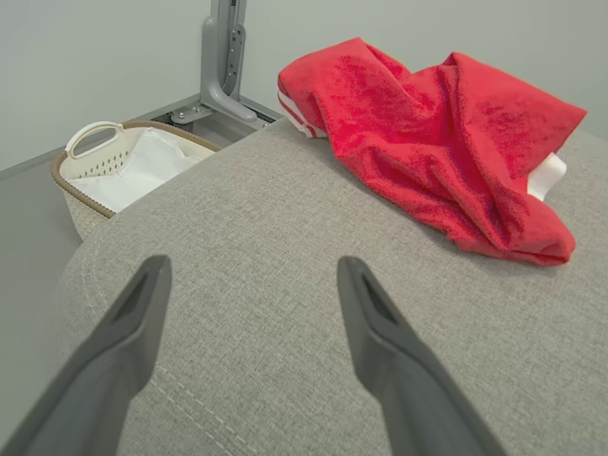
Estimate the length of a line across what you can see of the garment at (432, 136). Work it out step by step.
Physical span ≈ 20.6 cm
Opposite edges: (286, 67), (544, 189)
Span in pixels = √((544 - 286)² + (189 - 67)²) = 285 px
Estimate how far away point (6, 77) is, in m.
0.626
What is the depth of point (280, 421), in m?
0.180
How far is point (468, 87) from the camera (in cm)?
25.1
